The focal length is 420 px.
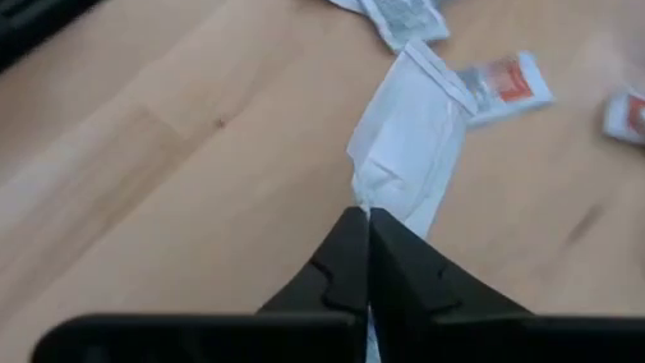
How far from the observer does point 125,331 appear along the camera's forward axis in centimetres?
3.5

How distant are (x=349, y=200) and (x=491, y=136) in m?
0.068

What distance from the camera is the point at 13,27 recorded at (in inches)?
7.10

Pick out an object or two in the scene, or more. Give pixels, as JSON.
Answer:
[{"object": "white packet", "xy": [377, 198]}]

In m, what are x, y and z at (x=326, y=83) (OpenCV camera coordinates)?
(0.002, -0.043, 0.183)

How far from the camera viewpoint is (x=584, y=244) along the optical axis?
0.527 feet

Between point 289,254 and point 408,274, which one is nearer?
point 408,274

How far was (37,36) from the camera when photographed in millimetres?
187

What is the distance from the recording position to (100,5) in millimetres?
196

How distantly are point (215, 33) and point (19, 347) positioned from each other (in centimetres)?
14.5

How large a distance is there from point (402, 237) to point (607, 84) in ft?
0.519

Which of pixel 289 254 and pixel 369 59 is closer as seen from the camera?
pixel 289 254

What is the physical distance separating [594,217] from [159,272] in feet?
0.556

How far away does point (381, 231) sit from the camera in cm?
9.2

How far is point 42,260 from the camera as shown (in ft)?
0.504

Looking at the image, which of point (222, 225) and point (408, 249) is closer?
point (408, 249)

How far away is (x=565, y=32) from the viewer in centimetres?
19.6

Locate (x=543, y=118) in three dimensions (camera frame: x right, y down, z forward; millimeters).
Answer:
(96, -28, 180)
